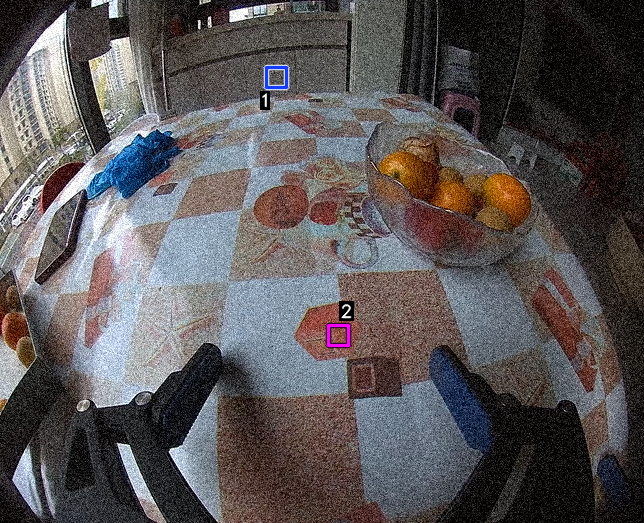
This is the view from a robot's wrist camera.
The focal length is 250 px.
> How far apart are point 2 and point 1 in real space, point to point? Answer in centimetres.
150.7 centimeters
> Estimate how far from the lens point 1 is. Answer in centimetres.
105.3 centimeters
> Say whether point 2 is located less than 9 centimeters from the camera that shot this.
no
